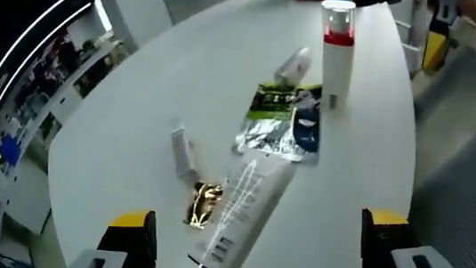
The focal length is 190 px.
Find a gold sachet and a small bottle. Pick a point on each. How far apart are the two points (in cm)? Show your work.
Gold sachet: at (203, 204), depth ≈ 22.0 cm
Small bottle: at (294, 66), depth ≈ 33.5 cm
Gap in the image plane ≈ 25.7 cm
Depth gap = 33.5 − 22.0 = 11.5 cm
Total distance = √(gap in the image plane² + depth gap²) = √(25.7² + 11.5²) = 28.2 cm
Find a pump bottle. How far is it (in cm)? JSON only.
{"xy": [338, 53], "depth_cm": 19.0}
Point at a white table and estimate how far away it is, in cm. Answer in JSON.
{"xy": [128, 126], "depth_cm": 37.2}
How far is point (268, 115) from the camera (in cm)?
29.4
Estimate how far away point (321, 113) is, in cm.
27.7
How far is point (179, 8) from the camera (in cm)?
248.6
